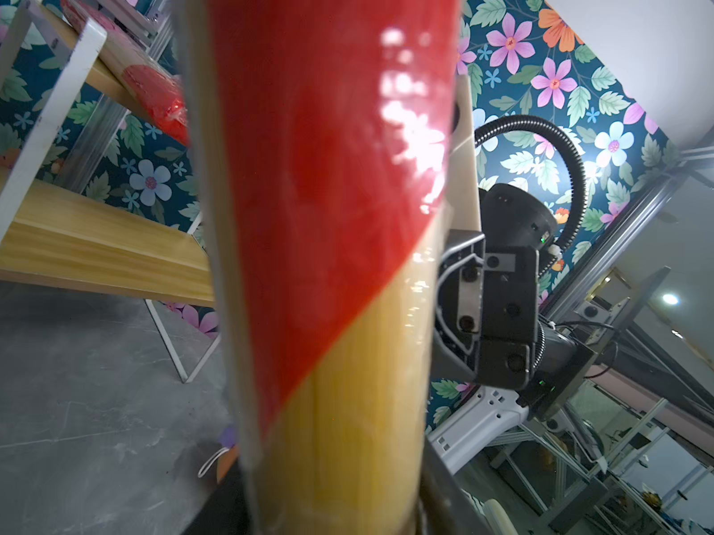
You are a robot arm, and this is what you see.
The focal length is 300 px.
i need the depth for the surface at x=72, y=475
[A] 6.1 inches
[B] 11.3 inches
B

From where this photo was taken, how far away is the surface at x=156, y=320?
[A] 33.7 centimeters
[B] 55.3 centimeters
B

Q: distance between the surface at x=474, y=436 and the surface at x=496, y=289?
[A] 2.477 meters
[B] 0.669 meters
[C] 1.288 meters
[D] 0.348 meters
D

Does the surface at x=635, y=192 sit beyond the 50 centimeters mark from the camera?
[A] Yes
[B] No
A

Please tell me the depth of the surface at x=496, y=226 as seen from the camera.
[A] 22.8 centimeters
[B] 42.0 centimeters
A

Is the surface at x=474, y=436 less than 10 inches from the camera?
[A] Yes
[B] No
B

